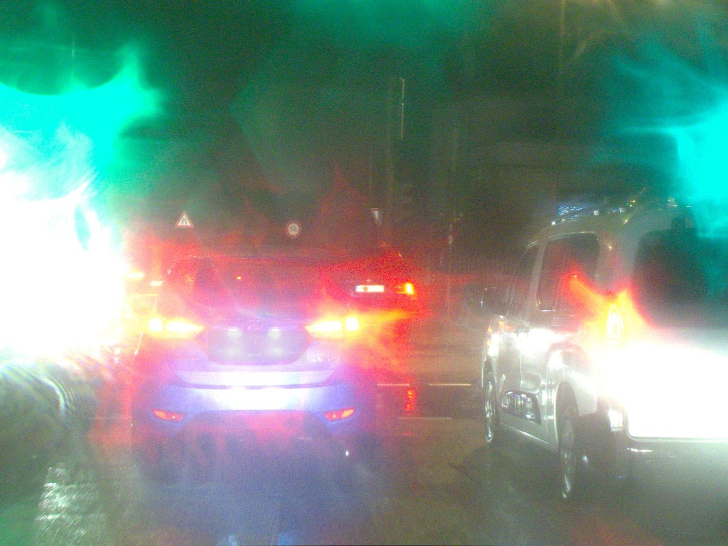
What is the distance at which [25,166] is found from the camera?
15938 mm

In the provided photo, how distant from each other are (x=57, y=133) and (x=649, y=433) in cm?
929

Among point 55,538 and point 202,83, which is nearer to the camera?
point 55,538

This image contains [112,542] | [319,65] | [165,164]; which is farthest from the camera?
[165,164]

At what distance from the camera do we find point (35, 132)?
61.4 ft

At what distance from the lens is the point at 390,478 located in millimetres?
10241

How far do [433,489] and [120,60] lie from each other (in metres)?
24.2

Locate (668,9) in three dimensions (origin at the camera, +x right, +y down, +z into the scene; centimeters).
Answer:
(331, -284, 1691)

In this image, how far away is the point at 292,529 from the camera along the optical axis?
10.1m

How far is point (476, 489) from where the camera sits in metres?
10.4

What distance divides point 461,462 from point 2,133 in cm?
662

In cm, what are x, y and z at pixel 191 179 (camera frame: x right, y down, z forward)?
(-764, -413, 6888)

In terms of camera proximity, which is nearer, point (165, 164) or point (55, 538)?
point (55, 538)

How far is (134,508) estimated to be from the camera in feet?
33.1

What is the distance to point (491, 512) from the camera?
9.58m

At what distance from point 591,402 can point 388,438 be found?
225 cm

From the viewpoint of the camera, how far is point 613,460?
846cm

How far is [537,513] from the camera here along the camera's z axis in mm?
9254

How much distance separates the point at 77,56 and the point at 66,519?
82.9 feet

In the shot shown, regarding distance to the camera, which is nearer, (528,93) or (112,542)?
(112,542)

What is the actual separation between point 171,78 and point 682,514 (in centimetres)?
5022

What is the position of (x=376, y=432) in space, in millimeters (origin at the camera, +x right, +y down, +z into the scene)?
(87, 1046, 10280)

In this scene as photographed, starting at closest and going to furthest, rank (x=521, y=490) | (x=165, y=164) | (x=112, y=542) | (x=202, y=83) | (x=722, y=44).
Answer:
(x=112, y=542) < (x=521, y=490) < (x=722, y=44) < (x=202, y=83) < (x=165, y=164)
